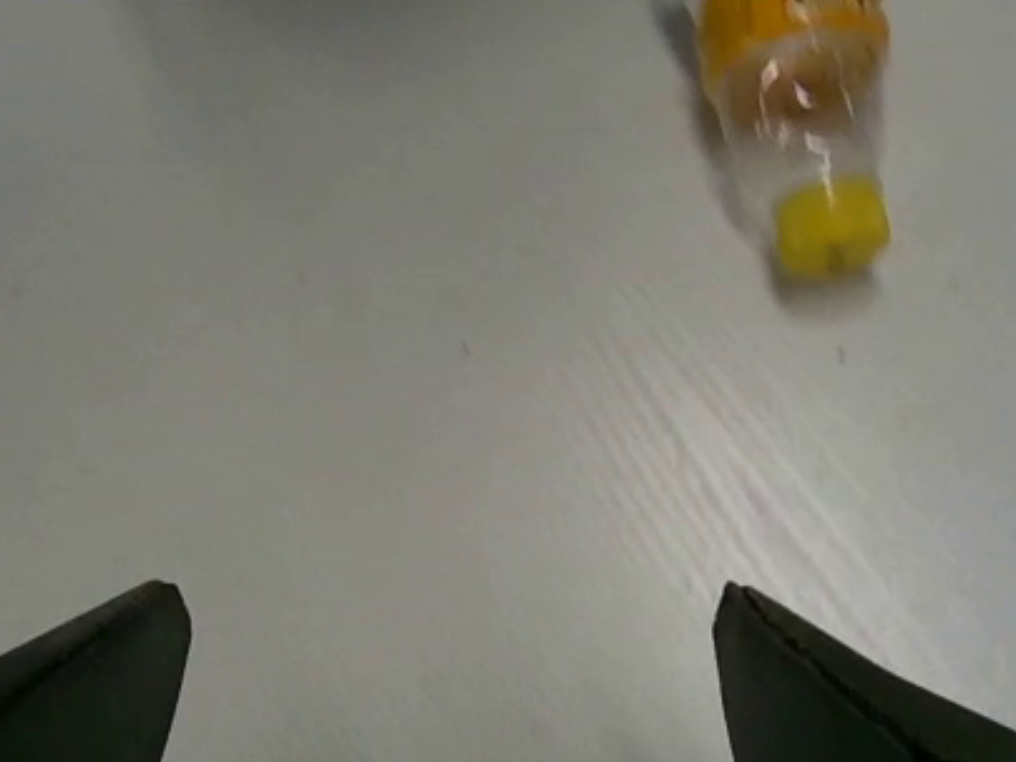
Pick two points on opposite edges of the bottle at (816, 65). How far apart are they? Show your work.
Actual size: about 5.4 cm
Endpoints: (703, 87), (883, 53)
Size in the image = sqrt((883 - 703)^2 + (87 - 53)^2) = 183 px
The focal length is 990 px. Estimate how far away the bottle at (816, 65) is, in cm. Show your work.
Depth = focal length * actual size / size in the image = 990 * 5.4 / 183 = 29.2 cm
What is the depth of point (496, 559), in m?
0.32
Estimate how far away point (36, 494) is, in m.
0.36
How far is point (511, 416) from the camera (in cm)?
32.9
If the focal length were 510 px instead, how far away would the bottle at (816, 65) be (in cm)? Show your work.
Depth = focal length * actual size / size in the image = 510 * 5.4 / 183 = 15.0 cm
